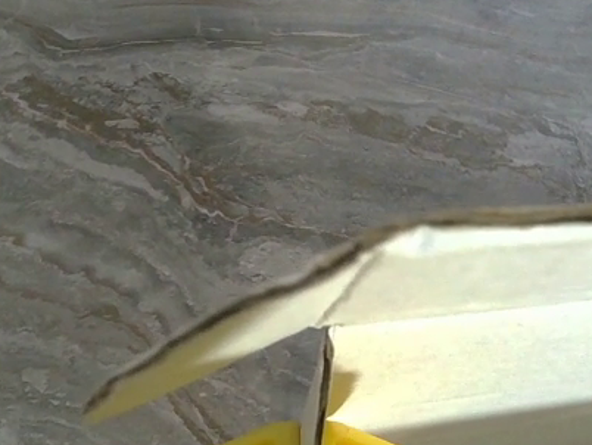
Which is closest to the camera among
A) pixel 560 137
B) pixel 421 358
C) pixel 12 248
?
pixel 421 358

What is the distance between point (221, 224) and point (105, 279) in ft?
0.185

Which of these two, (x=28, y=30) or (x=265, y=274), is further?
(x=28, y=30)

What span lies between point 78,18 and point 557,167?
299 mm

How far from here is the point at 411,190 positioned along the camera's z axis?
0.974 ft

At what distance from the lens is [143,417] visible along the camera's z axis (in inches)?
7.48

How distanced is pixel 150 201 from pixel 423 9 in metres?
0.295

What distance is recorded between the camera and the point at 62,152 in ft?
0.887

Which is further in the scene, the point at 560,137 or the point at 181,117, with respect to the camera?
the point at 560,137

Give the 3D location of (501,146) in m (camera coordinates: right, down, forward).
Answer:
(0.120, -0.044, 0.339)

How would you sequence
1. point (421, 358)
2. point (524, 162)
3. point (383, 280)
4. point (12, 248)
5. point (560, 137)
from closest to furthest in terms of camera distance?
1. point (383, 280)
2. point (421, 358)
3. point (12, 248)
4. point (524, 162)
5. point (560, 137)

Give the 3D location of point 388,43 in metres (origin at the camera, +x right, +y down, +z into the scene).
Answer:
(0.063, -0.123, 0.402)

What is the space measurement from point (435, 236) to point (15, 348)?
0.181 metres

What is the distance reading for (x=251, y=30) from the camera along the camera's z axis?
0.381 m

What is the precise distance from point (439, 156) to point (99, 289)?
0.195 metres

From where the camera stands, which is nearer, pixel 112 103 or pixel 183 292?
pixel 183 292

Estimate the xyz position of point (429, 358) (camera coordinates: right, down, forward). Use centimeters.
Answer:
(2.1, 2.2, 9.3)

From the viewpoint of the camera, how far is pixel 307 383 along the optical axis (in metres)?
0.210

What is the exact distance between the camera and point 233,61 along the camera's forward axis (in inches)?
13.83

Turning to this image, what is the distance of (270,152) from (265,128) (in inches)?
0.75

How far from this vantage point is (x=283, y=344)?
8.67 inches

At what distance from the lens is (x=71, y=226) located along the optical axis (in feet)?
0.790

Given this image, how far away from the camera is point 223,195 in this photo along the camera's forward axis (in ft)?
0.886
